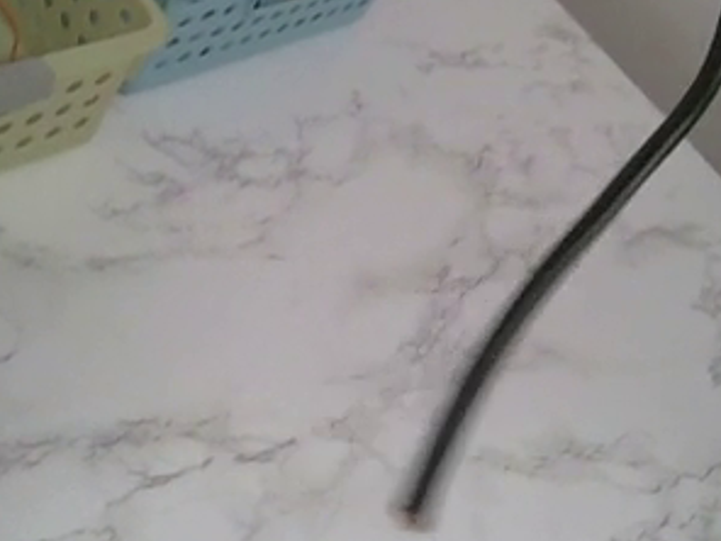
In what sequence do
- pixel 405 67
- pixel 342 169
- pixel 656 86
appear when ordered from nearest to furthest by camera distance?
pixel 342 169
pixel 405 67
pixel 656 86

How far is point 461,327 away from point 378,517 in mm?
122

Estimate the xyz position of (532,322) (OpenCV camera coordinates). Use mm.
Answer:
(93, 28, 518)

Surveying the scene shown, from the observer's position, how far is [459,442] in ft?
1.469

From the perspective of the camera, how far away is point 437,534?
41.5 cm

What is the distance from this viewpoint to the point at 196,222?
0.446 meters

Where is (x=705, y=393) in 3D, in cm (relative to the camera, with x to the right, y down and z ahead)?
(19.9, 7.0, 55.5)

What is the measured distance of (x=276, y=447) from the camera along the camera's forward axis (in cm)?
40.1

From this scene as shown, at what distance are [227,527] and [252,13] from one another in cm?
25.0

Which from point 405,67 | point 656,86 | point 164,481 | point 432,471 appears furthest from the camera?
point 656,86

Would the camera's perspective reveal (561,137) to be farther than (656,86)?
No

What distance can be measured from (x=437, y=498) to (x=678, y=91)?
488 mm

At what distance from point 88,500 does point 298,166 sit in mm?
215

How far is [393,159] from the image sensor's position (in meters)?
0.540

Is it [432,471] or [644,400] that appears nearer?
[432,471]

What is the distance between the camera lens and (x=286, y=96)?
0.526m

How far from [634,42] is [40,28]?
1.717ft

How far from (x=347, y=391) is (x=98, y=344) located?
113 millimetres

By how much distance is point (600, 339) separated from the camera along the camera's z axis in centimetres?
53.7

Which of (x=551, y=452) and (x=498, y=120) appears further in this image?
(x=498, y=120)

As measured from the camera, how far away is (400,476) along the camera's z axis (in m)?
0.422

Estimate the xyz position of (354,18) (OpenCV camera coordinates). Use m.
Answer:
(-0.004, -0.158, 0.587)

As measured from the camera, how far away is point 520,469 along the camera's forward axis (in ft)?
1.502
